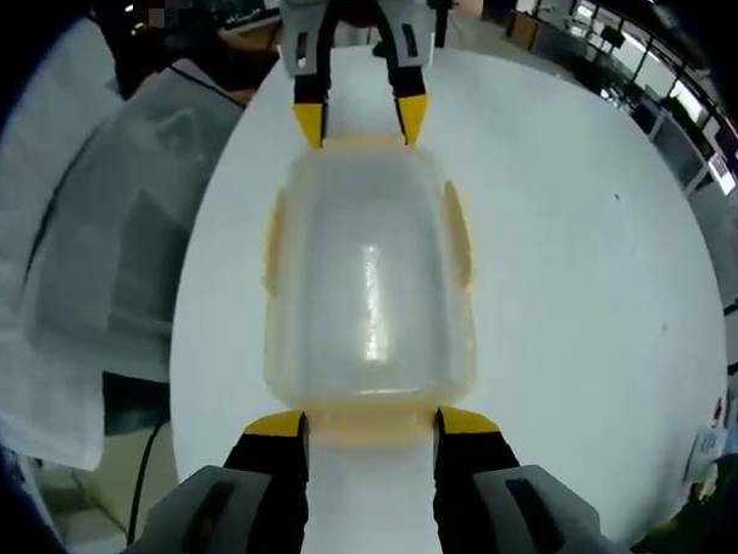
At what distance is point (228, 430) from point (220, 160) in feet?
1.078

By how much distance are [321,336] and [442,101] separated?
367mm

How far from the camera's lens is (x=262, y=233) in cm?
23.7

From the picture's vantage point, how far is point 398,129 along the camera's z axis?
0.933ft

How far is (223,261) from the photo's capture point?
229 mm

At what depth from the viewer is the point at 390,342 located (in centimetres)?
18.2

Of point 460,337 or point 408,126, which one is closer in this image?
point 408,126

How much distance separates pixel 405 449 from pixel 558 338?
6.51 inches

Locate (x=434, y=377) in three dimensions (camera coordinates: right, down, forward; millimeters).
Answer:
(50, 75, 179)

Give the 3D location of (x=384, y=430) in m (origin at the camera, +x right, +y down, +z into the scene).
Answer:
(0.008, 0.078, 0.115)

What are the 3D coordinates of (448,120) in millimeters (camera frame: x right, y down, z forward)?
(108, -216, 295)

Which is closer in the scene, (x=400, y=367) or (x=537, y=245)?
(x=400, y=367)

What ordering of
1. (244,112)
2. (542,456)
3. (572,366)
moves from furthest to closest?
1. (244,112)
2. (572,366)
3. (542,456)

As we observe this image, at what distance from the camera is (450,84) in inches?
13.48

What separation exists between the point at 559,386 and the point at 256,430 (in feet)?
0.769

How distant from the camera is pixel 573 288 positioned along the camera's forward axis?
0.661ft

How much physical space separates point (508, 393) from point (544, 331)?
6.6 centimetres

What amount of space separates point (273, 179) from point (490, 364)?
28.4cm

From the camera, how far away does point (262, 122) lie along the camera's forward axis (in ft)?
1.032

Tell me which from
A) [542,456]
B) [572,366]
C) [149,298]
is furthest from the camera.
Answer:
[149,298]

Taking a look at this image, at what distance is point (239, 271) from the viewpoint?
0.733 ft

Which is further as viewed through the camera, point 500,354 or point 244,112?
point 244,112

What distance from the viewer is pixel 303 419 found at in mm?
92
